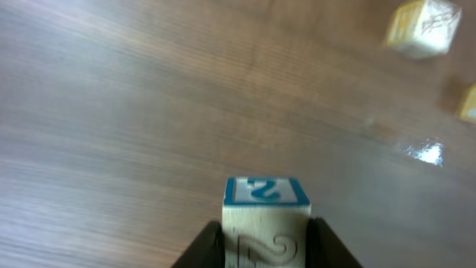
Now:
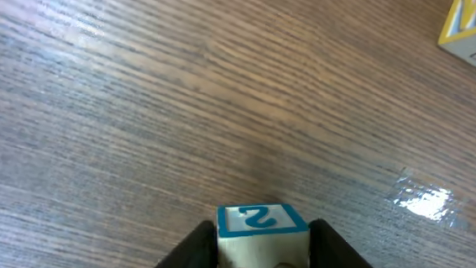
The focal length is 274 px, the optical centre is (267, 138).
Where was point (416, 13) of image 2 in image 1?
[373, 26]
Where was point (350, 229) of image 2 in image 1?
[339, 153]
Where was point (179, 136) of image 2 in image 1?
[246, 106]
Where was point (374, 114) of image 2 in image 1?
[350, 88]
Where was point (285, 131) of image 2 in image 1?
[300, 100]
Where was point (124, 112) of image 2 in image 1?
[218, 96]
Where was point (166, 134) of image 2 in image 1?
[239, 106]
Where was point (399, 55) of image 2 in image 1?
[363, 52]
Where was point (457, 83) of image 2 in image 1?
[400, 66]
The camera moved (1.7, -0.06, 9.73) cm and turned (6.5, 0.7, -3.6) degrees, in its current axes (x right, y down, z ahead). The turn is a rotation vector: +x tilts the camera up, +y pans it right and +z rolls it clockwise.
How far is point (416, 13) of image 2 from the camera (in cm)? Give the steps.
Match in image 1: (373, 26)
Lens distortion: small
With the camera's turn undone = (373, 26) rotated by (-6.5, -0.7, 3.6) degrees = (371, 68)
Parallax in y = 68 − 13 = 55 px
Pixels from centre = 68 − 138 = -70 px
Depth = (focal length × move down − pixels from centre × move ahead) ÷ parallax = (274 × (-0.06) − (-70) × 9.73) ÷ 55 = (-16.44 − (-681.1)) ÷ 55 = 664.66 ÷ 55 = 12.1 cm
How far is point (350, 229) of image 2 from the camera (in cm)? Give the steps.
Match in image 1: (339, 153)
Lens distortion: small
With the camera's turn undone = (339, 153) rotated by (-6.5, -0.7, 3.6) degrees = (334, 189)
Parallax in y = 189 − 229 = -40 px
Pixels from centre = 189 − 138 = 51 px
Depth = (focal length × move down − pixels from centre × move ahead) ÷ parallax = (274 × (-0.06) − 51 × 9.73) ÷ (-40) = (-16.44 − 496.23) ÷ (-40) = -512.67 ÷ (-40) = 12.8 cm
